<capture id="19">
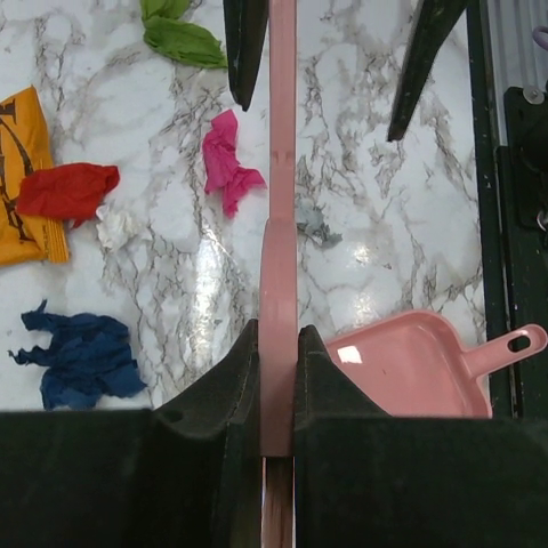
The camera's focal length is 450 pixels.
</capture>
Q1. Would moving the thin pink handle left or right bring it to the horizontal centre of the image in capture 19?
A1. Left.

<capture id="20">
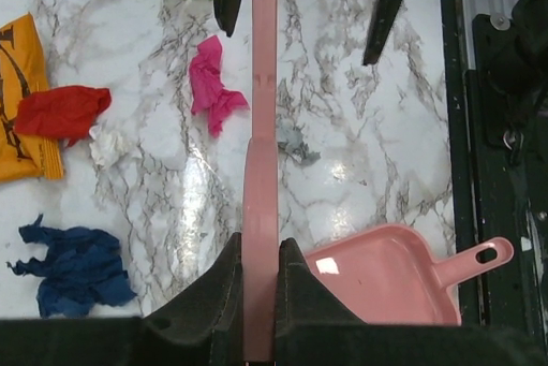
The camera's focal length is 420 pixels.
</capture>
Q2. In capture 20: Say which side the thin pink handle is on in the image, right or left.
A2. Right.

